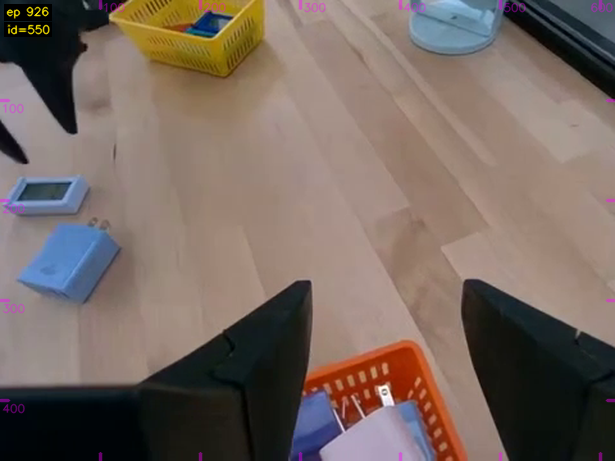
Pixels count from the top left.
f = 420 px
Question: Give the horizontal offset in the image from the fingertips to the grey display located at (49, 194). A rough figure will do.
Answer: 29 centimetres to the left

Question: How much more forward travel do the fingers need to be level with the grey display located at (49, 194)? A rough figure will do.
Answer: 27 centimetres

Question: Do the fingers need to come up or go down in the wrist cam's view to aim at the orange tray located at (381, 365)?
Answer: down

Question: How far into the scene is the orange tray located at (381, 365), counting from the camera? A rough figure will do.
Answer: 24 centimetres

